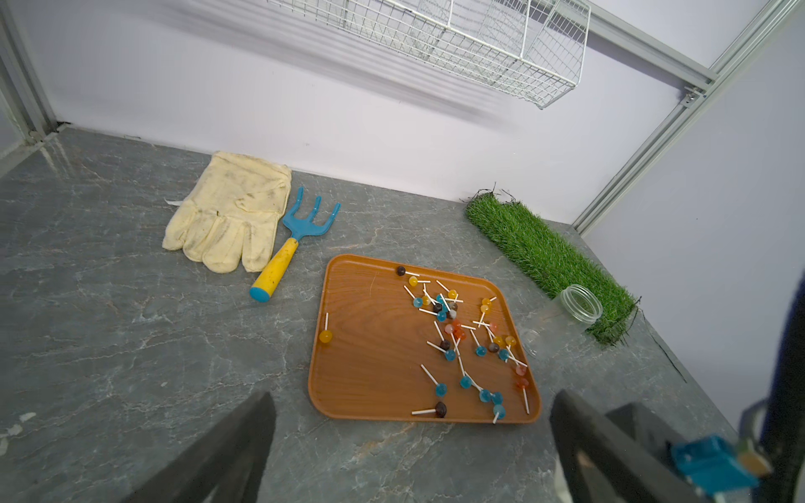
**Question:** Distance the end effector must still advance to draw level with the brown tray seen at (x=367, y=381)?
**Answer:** About 16.8 centimeters, forward only.

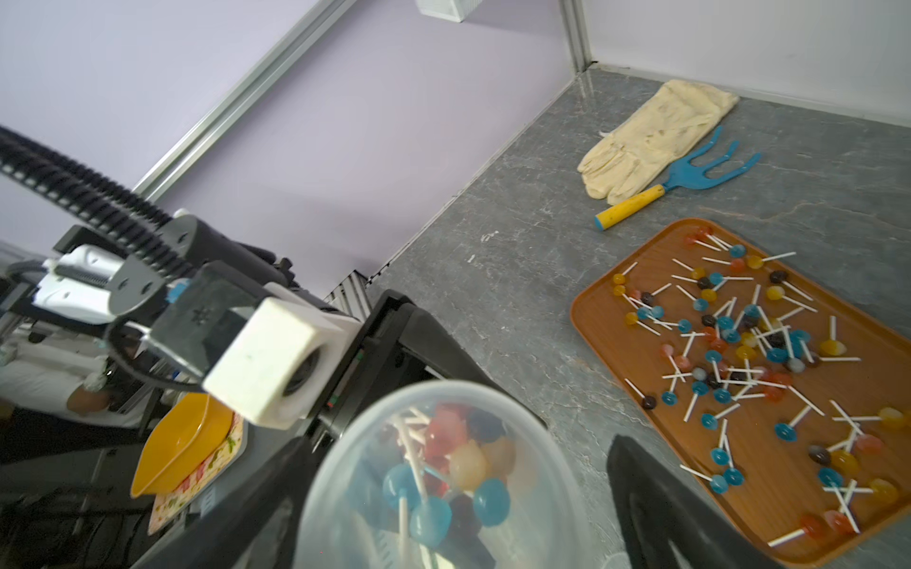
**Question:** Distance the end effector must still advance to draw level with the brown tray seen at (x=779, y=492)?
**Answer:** About 11.7 centimeters, forward only.

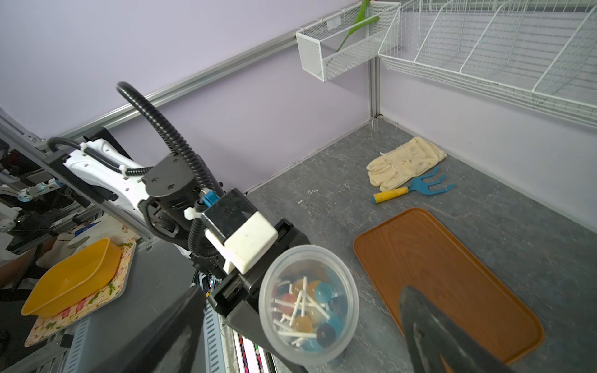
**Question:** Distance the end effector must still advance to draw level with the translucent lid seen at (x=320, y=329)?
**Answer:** About 1.2 centimeters, forward only.

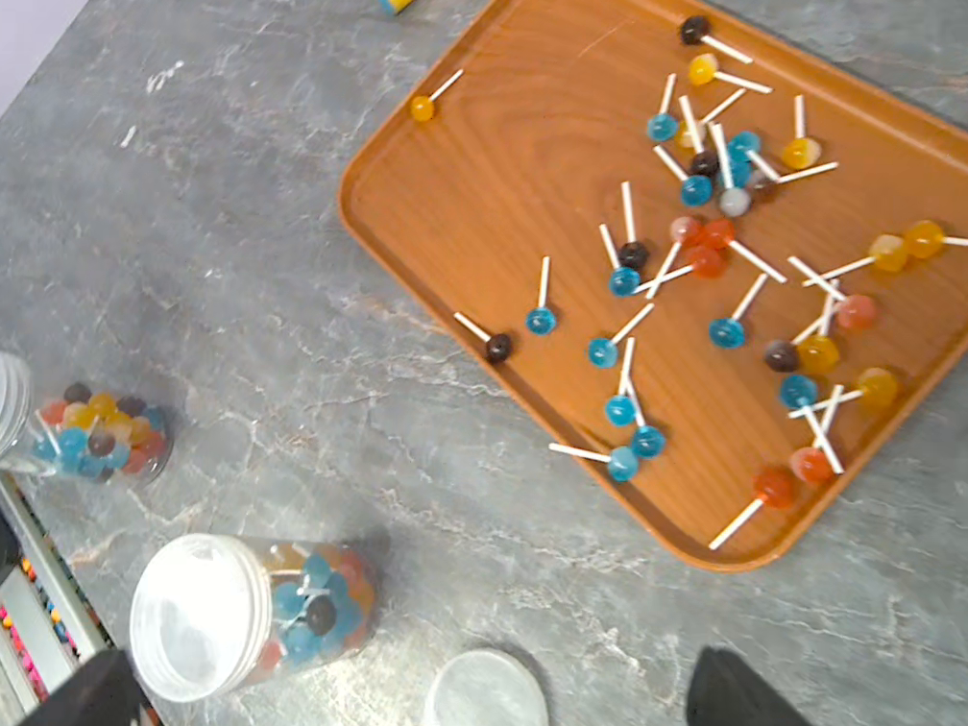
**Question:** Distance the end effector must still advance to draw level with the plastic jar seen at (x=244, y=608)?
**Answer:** About 11.0 centimeters, forward only.

